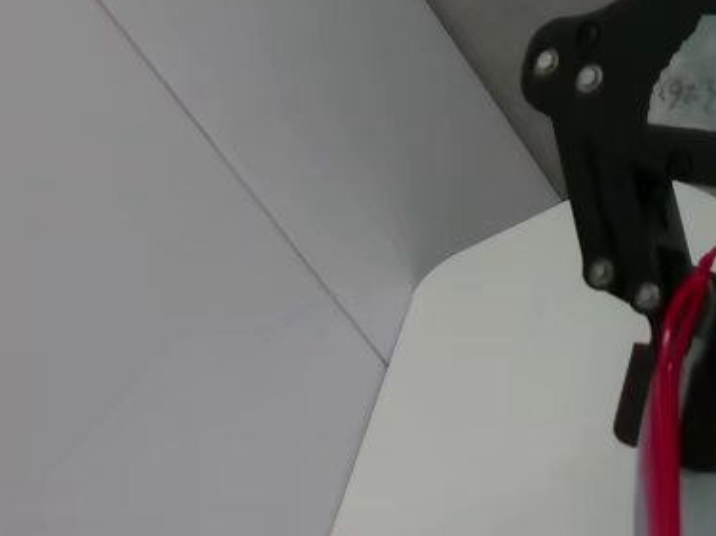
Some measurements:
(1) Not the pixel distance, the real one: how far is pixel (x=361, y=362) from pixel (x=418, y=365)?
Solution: about 3.2cm
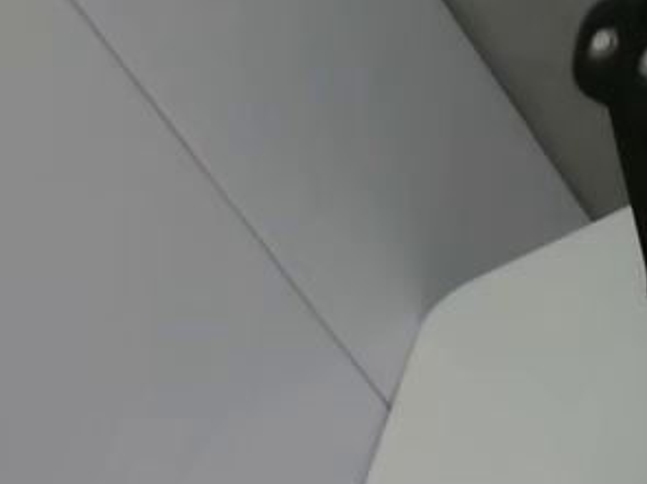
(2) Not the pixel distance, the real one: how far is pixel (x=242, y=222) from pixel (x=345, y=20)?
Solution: about 18.4cm
